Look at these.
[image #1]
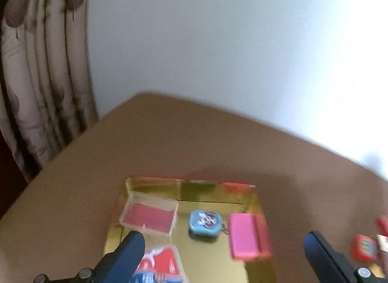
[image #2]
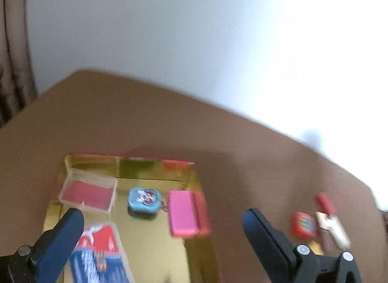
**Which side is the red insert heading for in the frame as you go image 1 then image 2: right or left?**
Left

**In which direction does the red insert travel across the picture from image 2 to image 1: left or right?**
Right

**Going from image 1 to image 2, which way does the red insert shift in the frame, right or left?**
Left

